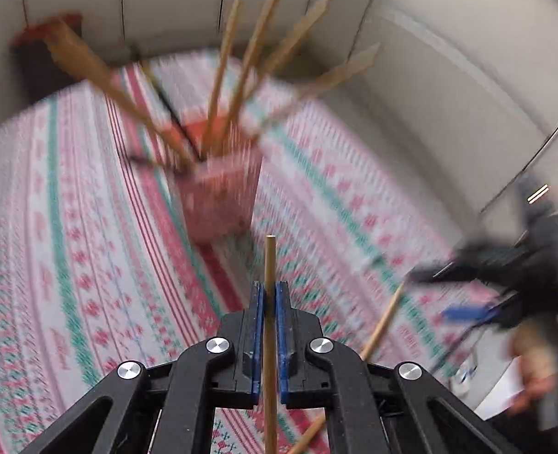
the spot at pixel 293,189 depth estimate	0.33m.
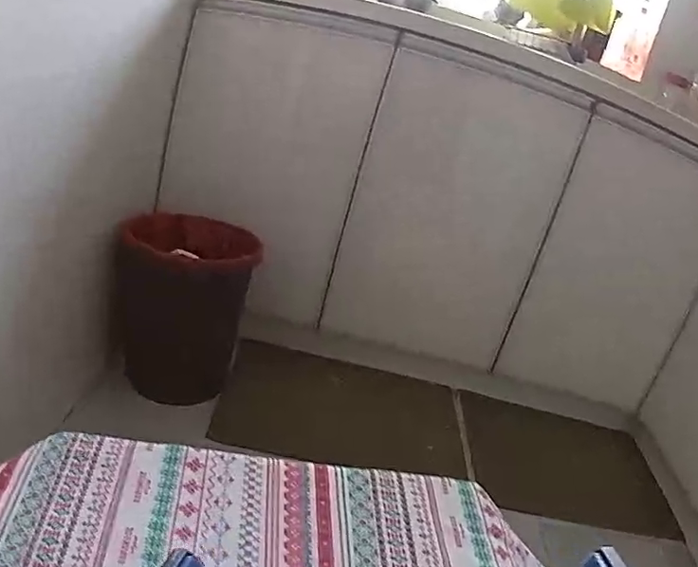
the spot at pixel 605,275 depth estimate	1.20m.
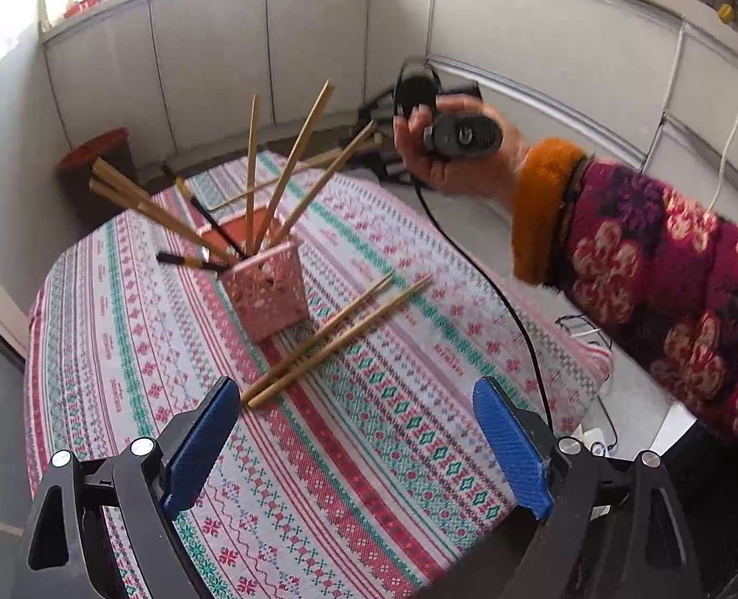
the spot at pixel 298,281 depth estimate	0.28m.
